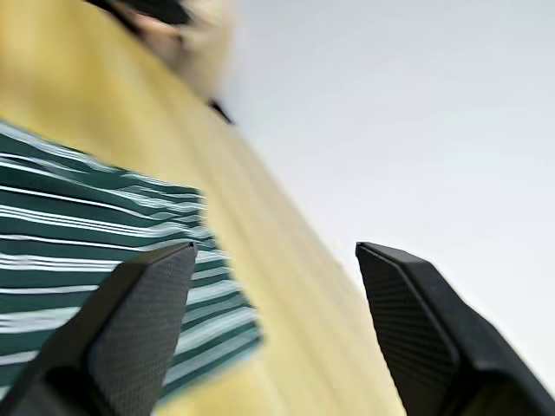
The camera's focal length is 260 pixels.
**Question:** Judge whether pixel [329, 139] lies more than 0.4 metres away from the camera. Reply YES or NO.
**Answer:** YES

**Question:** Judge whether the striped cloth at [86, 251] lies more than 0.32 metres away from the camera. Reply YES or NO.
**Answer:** NO

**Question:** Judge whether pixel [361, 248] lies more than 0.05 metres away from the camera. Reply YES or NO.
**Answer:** YES

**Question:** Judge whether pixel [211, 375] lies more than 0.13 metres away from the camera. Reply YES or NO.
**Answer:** YES

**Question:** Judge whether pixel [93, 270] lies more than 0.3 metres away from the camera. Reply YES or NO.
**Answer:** NO

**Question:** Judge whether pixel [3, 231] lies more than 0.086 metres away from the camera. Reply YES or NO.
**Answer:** YES

